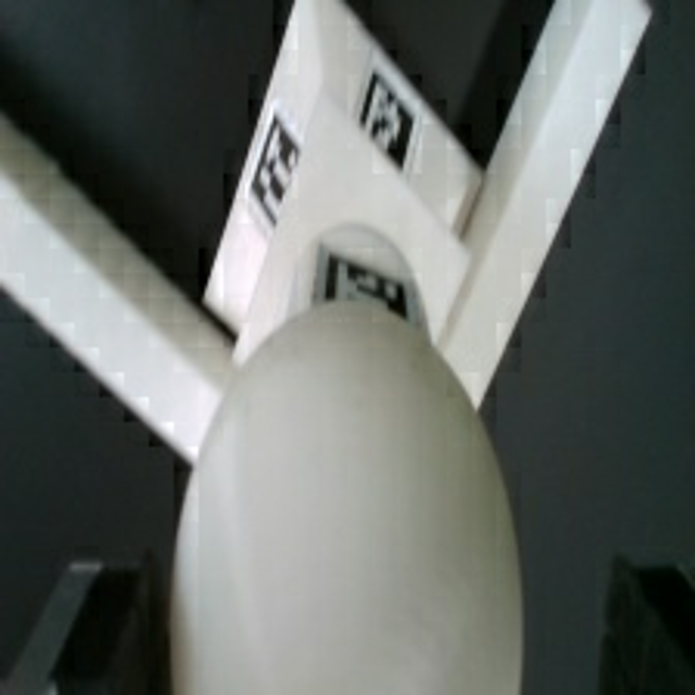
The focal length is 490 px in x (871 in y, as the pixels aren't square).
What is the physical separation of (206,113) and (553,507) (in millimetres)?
193

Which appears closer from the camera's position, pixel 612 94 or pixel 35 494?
pixel 612 94

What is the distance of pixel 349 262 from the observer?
0.425 ft

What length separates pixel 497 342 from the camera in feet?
0.63

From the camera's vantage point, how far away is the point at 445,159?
0.635 feet

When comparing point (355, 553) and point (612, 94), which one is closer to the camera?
point (355, 553)

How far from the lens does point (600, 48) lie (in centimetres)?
17.1

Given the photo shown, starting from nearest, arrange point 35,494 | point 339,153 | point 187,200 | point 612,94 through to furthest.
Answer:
point 339,153 < point 612,94 < point 187,200 < point 35,494

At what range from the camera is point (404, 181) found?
14.6cm

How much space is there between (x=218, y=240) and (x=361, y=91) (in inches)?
2.77

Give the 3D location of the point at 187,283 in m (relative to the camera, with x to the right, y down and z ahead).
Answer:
(-0.070, -0.014, 0.209)

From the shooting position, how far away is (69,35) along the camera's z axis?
0.614 feet

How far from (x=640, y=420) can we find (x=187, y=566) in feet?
0.76

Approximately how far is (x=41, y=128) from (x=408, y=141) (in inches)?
5.65

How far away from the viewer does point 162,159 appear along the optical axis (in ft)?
0.65

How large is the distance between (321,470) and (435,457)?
0.058 feet

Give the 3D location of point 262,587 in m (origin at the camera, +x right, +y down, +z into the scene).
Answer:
(-0.014, 0.021, 0.074)

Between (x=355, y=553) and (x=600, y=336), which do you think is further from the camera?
(x=600, y=336)

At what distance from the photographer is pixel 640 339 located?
0.757 ft

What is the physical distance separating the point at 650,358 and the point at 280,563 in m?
0.22

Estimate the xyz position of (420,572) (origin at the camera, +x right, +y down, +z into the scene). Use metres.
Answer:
(0.010, 0.019, 0.072)

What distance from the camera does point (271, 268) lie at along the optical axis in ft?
0.48

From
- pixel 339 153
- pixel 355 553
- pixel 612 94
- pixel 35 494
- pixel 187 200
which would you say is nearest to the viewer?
pixel 355 553
